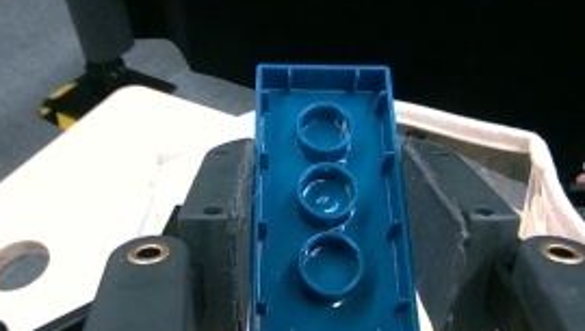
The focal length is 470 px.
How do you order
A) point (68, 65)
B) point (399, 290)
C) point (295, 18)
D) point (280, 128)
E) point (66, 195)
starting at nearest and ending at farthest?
1. point (399, 290)
2. point (280, 128)
3. point (66, 195)
4. point (295, 18)
5. point (68, 65)

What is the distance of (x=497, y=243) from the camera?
8.0 cm

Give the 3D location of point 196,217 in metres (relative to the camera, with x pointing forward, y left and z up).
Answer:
(0.077, 0.016, -0.009)

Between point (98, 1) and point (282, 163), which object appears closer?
point (282, 163)

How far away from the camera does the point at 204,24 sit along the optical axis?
4.610 ft

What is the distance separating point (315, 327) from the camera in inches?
3.87

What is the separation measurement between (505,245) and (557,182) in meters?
0.109

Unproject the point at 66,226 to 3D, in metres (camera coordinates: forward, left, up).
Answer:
(0.407, 0.196, -0.053)

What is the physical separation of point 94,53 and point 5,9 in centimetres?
96.2

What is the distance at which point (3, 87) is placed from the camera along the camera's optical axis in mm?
1702

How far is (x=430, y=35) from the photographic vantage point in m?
1.039

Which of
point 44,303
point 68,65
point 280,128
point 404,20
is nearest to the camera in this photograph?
point 280,128

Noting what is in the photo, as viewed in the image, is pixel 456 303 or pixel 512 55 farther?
pixel 512 55

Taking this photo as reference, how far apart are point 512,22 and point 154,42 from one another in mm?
1294

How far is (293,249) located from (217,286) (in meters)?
0.029

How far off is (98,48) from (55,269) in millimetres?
1271

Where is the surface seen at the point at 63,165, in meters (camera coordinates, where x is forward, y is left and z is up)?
(0.462, 0.223, -0.001)

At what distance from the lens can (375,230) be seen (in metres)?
0.111

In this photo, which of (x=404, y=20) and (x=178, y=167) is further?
(x=404, y=20)

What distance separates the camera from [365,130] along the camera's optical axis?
0.129 metres

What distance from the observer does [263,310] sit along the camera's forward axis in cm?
9.9

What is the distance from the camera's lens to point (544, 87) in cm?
95.4

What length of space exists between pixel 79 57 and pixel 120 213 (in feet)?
5.426
